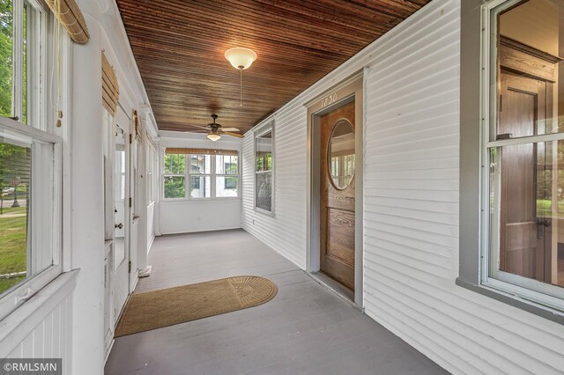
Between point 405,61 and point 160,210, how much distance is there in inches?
239

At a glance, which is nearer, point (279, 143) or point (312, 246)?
point (312, 246)

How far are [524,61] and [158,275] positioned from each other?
4.40 metres

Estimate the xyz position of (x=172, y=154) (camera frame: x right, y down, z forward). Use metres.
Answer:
(-2.85, -0.86, 6.48)

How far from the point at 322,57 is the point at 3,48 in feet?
8.10

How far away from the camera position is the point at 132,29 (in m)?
2.16

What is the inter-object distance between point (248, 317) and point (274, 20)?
2717 millimetres

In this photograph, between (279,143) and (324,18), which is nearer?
(324,18)

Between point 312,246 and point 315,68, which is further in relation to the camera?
point 312,246

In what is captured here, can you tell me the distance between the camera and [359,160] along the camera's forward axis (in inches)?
102

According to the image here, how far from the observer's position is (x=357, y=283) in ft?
8.57

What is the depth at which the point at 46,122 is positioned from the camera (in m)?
1.18

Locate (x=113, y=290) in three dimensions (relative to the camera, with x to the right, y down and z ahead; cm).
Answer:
(-148, 90, 218)

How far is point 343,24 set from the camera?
2.12 meters

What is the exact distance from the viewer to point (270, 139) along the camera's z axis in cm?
522

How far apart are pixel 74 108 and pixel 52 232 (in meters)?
0.66

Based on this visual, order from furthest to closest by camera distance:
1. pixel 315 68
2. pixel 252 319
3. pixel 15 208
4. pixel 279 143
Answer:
1. pixel 279 143
2. pixel 315 68
3. pixel 252 319
4. pixel 15 208

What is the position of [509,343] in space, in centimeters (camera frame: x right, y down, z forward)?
(131, 90, 143)

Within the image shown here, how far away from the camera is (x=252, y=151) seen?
617cm

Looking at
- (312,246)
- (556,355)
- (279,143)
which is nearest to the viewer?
(556,355)

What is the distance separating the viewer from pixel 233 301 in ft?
9.14

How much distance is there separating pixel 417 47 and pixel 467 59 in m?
0.48

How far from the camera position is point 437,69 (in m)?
1.84
